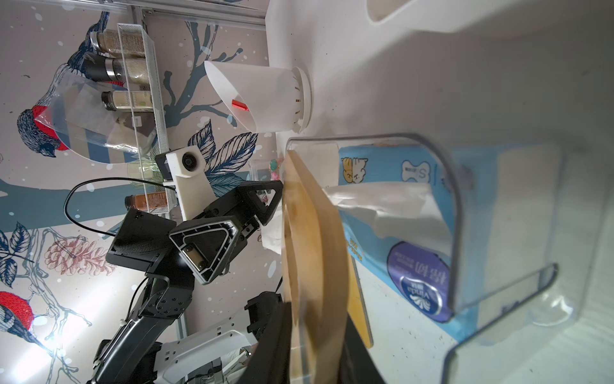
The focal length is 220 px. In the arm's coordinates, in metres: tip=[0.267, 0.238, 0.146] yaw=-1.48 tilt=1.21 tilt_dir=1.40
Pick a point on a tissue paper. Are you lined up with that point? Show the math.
Tissue paper: pixel (414, 266)
Going straight down, the gripper lands at: (433, 275)
Offset right in the image ≈ -0.012 m
Offset up in the image ≈ -0.001 m
Image right, in the arm's axes = (cos(yaw), sin(yaw)) = (cos(-1.48), sin(-1.48)) = (0.091, -0.996)
Image up, in the arm's axes = (-sin(yaw), cos(yaw)) = (0.996, 0.091)
Move = offset right × image right + offset up × image up = -0.012 × (0.091, -0.996) + (-0.001) × (0.996, 0.091) = (-0.002, 0.012) m
Goal = tip + move = (0.267, 0.238) + (-0.002, 0.012) = (0.265, 0.250) m
Distance to move = √((-0.002)² + 0.012²) = 0.012 m
Lined up (within 0.02 m)? 0.012 < 0.02, so yes
